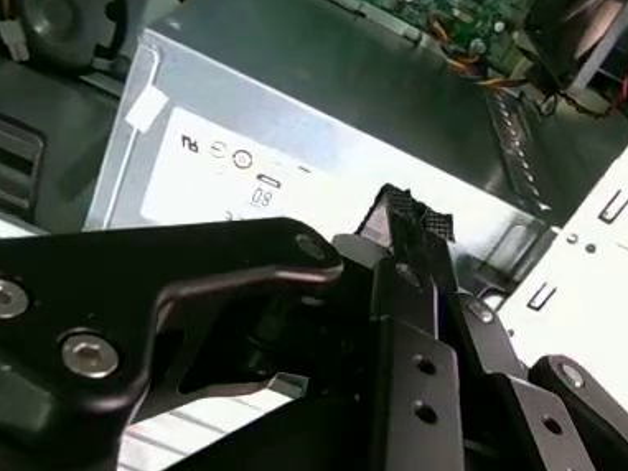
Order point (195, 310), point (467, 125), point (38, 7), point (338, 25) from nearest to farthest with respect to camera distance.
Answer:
point (195, 310) < point (467, 125) < point (338, 25) < point (38, 7)

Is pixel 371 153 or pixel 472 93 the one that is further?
pixel 472 93

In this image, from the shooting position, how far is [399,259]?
12.6 centimetres

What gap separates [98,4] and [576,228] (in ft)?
0.88

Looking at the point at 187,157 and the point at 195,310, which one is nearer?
the point at 195,310

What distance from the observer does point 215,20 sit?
0.23 m

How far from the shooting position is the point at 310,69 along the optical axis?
0.747 ft

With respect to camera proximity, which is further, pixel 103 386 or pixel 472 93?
pixel 472 93

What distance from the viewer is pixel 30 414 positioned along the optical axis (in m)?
0.07

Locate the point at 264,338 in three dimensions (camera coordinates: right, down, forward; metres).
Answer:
(-0.008, 0.017, 0.106)

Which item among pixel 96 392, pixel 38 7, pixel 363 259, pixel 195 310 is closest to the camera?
pixel 96 392

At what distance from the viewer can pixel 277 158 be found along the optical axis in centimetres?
21.0

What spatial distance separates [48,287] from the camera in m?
0.08

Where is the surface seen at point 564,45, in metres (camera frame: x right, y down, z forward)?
(0.087, -0.066, 0.222)

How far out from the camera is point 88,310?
79 mm

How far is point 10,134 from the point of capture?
22.1 centimetres

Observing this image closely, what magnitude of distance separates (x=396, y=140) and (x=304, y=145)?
29 mm

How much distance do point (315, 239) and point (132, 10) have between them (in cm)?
27.1

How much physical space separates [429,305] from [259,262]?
0.106 ft

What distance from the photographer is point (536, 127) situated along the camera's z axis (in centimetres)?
29.4

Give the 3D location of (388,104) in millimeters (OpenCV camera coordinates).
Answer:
(27, -47, 235)

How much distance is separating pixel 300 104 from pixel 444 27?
0.486 feet

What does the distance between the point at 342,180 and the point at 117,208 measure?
0.253 ft
